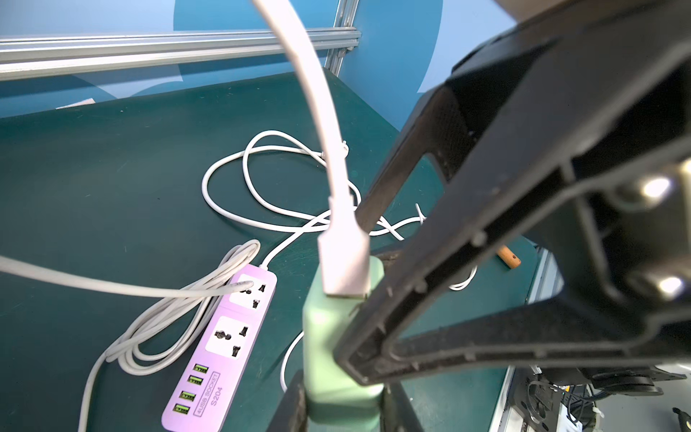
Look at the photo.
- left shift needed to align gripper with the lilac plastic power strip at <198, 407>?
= Yep.
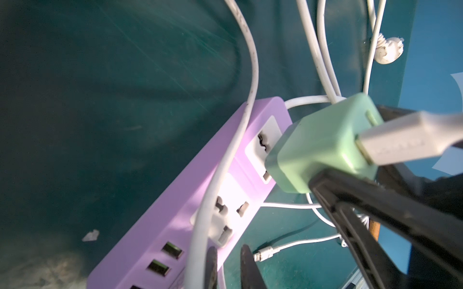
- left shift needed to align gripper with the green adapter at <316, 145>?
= Nope.
